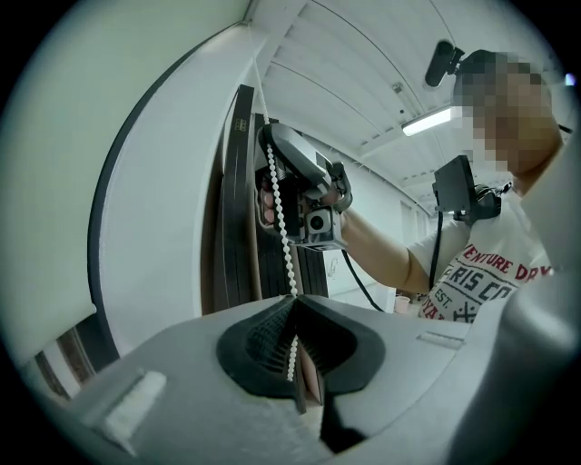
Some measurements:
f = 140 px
1. which is deeper the surface at (x=230, y=191) or the surface at (x=365, y=173)
The surface at (x=365, y=173)
2. depth check: the surface at (x=247, y=175) beyond the surface at (x=361, y=140)? Reply YES or NO.
NO
3. Tell me the distance from the camera to the surface at (x=184, y=129).
About 0.23 meters
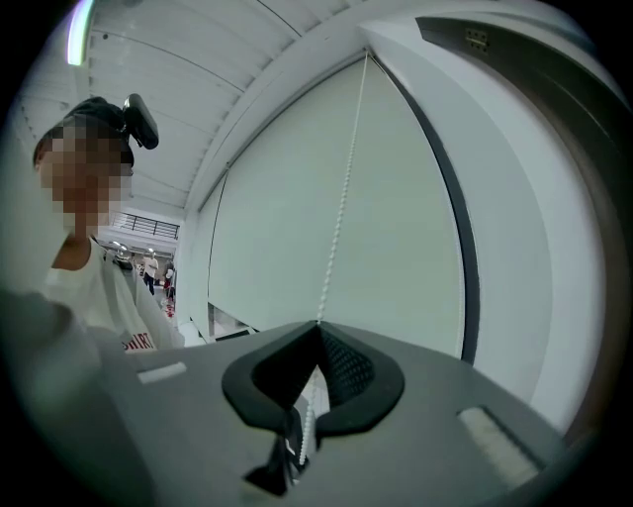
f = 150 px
4. which is deeper the surface at (x=290, y=114) or the surface at (x=387, y=310)
The surface at (x=290, y=114)
5. depth check: the surface at (x=199, y=253) beyond the surface at (x=347, y=262)? Reply YES or NO.
YES
6. Tell me the distance from the camera to the surface at (x=221, y=232).
About 1.16 meters
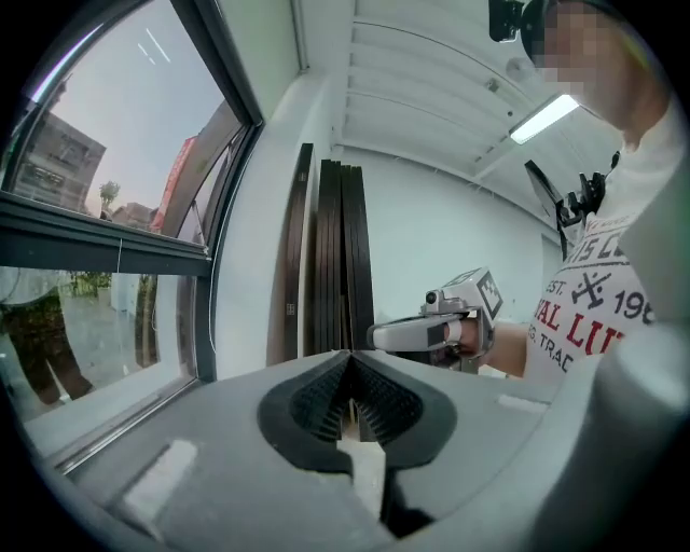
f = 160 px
7. which is deeper the surface at (x=230, y=256) or the surface at (x=440, y=159)
The surface at (x=440, y=159)
8. depth check: the surface at (x=203, y=247) beyond the surface at (x=265, y=187)? Reply YES or NO.
NO
9. Tell me the distance from the camera to the surface at (x=398, y=289).
About 1.73 meters
